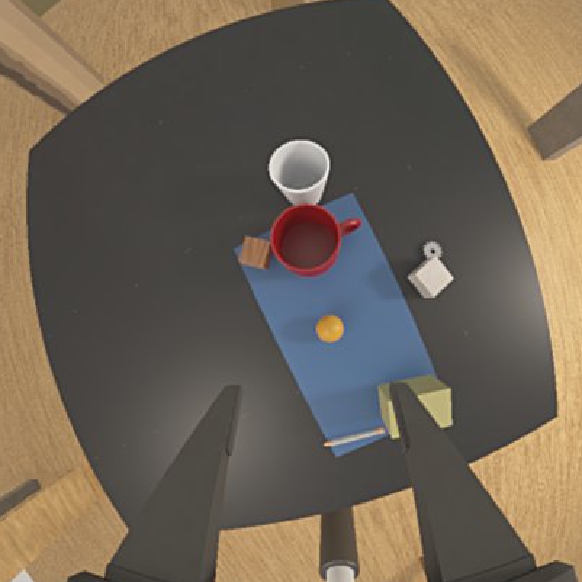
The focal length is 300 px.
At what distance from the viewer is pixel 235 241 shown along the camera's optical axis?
1.586 ft

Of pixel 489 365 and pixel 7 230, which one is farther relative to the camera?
pixel 7 230

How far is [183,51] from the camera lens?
52.4cm

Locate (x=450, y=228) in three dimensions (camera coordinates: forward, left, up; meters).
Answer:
(0.442, -0.262, 0.111)

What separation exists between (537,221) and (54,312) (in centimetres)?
171.1

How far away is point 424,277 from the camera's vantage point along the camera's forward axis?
40.3 cm

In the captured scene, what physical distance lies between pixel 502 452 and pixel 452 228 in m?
1.174

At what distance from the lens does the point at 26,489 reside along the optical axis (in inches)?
44.69

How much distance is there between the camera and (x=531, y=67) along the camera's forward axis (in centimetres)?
98.6

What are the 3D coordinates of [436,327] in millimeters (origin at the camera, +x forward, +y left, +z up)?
(439, -234, -55)

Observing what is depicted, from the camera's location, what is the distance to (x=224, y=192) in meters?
0.490

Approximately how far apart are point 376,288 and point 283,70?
0.470 meters

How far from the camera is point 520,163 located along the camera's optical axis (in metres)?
0.993

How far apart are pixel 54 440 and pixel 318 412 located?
1791 mm

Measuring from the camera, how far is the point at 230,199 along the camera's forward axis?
0.488 meters

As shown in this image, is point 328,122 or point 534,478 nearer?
point 328,122

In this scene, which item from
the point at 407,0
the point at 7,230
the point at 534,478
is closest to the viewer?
the point at 534,478
